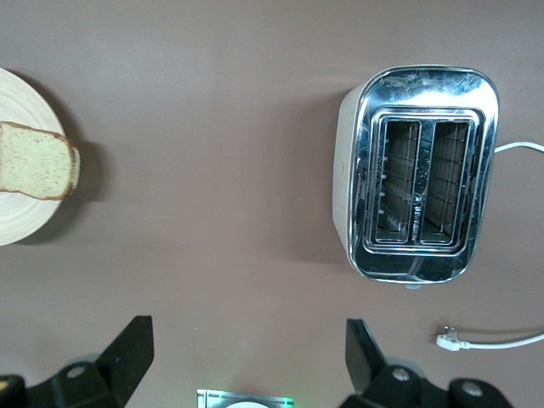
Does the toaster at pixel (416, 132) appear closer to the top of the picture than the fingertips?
yes

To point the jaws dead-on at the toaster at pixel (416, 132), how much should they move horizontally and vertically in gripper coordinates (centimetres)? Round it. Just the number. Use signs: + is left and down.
-17, -12

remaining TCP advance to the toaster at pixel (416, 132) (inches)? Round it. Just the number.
8

